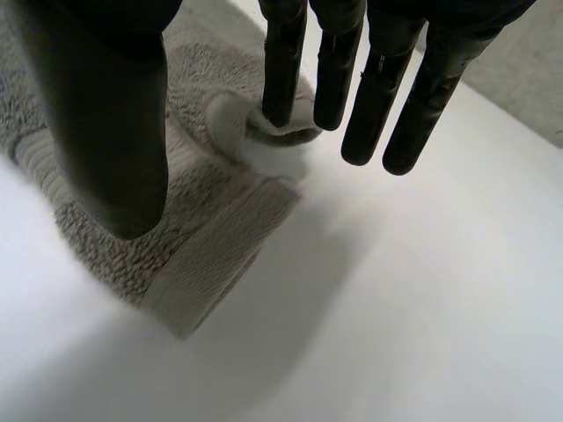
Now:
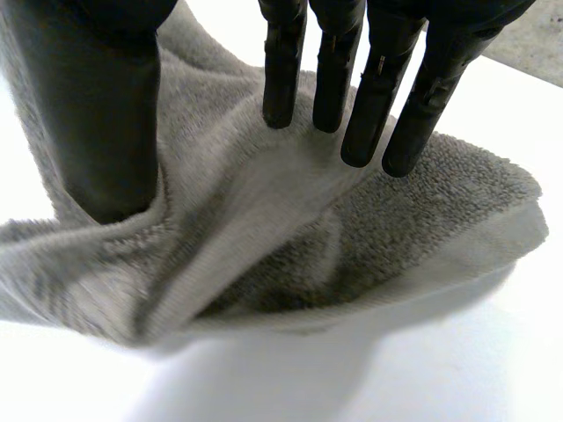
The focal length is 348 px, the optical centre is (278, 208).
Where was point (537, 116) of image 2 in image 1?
[451, 116]
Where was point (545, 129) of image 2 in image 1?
[455, 129]
